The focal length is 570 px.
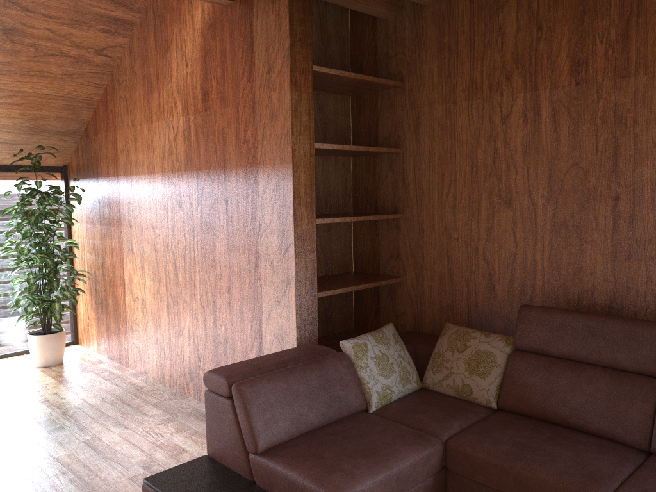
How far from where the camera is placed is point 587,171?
101 inches

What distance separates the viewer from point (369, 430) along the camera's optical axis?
2.33 metres

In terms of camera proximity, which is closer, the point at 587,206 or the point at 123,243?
the point at 587,206

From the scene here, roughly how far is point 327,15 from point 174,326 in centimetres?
218

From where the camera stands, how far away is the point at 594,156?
2.54 m

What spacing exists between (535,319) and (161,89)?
103 inches

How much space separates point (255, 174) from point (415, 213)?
95 centimetres

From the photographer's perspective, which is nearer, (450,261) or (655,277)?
(655,277)

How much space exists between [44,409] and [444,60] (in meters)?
3.13

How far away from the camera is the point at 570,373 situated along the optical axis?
94.1 inches

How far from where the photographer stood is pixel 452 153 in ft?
10.1

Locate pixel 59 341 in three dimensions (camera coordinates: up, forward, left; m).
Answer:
(-0.71, 4.38, 2.14)

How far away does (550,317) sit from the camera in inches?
99.3

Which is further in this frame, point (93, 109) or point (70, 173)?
point (70, 173)

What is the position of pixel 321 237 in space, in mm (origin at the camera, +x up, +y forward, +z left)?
(69, 3471, 98)

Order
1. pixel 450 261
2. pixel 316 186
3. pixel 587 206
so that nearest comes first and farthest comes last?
pixel 587 206 < pixel 450 261 < pixel 316 186

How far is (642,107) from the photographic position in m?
2.39

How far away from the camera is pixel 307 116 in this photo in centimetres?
278

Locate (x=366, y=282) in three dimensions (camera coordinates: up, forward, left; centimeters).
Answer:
(-19, 320, -16)

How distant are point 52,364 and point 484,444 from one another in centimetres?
350

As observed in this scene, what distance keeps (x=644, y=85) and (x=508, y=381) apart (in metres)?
1.39

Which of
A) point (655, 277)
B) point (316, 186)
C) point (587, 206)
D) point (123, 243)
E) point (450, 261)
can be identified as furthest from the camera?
point (123, 243)

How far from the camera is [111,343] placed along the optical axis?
176 inches
